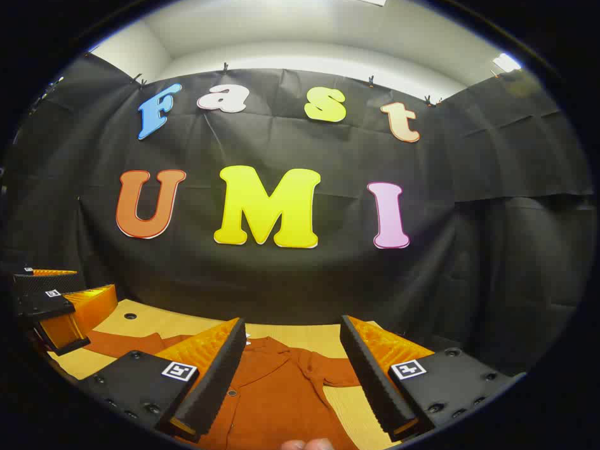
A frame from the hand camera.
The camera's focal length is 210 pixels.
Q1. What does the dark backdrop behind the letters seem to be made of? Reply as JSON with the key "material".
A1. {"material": "fabric"}

Q2. Judging from the image, how far is the table at (140, 320) from pixel (298, 93) (millimeters)? No need to be exact. Use a full sentence.
A2. A string stretched from the table at (140, 320) to pixel (298, 93) would measure 1300mm.

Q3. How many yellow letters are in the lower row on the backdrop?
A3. One

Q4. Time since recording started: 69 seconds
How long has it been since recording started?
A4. 69 seconds

Q5. i need the depth for pixel (266, 112)
Report lengths in millimeters. No need to be exact. Use a full sentence.
A5. Seen from the camera, pixel (266, 112) lies at a depth of 749mm.

Q6. From this vantage point, how far off is the table at (140, 320) (millimeters)? No need to be exact. Use a full sentence.
A6. The table at (140, 320) lies at roughly 498mm from the camera.

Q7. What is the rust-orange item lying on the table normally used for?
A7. Wearing as clothing

